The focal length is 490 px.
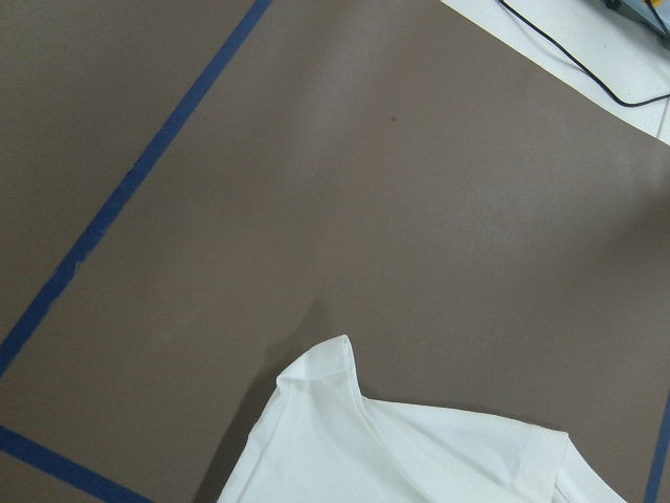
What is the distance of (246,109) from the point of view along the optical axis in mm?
319

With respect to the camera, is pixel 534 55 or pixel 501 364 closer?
pixel 501 364

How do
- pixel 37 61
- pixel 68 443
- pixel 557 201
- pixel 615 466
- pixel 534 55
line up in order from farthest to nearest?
pixel 534 55, pixel 557 201, pixel 615 466, pixel 37 61, pixel 68 443

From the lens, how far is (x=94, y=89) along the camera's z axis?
29.6 centimetres

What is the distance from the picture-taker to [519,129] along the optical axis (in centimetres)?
37.3

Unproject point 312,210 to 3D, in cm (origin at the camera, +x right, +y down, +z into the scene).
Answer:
(-1.5, -2.9, 31.4)

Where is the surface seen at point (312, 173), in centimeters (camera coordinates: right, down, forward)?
(-1.5, -5.3, 32.0)

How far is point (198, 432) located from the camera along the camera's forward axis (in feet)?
0.876

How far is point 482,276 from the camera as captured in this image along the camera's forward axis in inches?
13.18

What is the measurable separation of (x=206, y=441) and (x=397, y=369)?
0.119 m

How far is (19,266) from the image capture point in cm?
26.3

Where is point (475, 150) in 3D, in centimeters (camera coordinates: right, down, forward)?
(10.3, -7.6, 35.8)

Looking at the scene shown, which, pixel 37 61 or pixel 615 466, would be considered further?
pixel 615 466

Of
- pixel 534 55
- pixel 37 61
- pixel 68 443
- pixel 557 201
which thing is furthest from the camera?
pixel 534 55

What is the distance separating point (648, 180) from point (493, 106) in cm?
14.6

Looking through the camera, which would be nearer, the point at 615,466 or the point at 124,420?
the point at 124,420

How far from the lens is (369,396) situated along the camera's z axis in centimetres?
29.6

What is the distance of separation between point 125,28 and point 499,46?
27.7cm

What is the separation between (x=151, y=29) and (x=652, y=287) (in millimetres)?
404

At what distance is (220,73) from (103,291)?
0.157 meters

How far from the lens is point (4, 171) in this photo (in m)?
0.272

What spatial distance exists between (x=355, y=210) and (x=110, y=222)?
149 mm

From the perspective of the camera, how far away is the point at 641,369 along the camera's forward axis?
34.9cm
